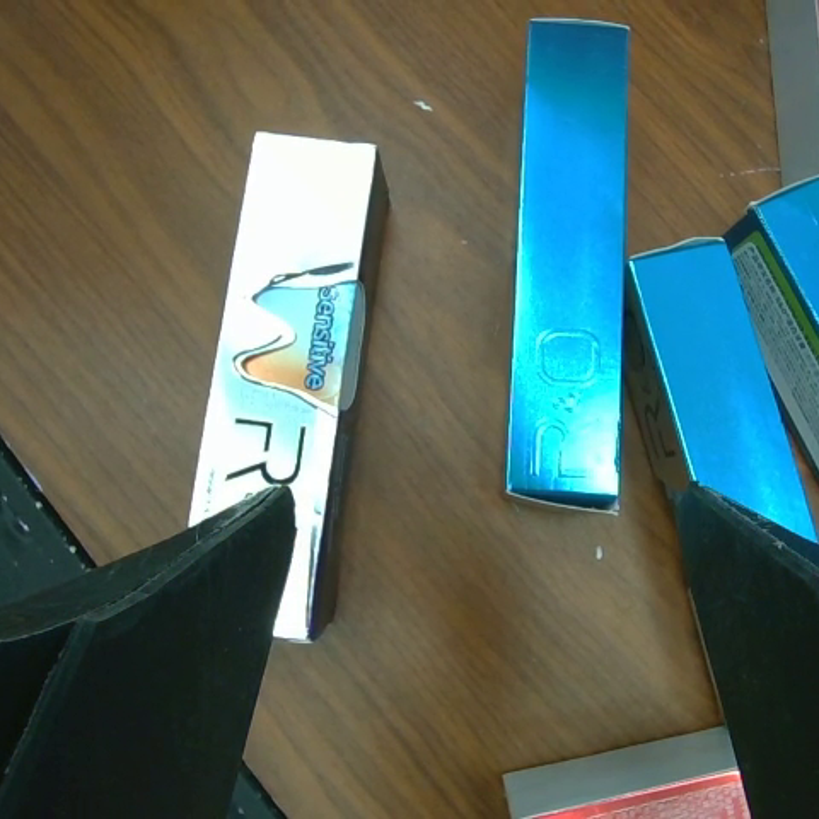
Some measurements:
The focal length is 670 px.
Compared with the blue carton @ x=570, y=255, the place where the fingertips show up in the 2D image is lower.
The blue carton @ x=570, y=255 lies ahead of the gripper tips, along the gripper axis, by 122 mm.
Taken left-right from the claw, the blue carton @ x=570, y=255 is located 30 mm to the right.
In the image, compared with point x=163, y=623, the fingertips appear higher.
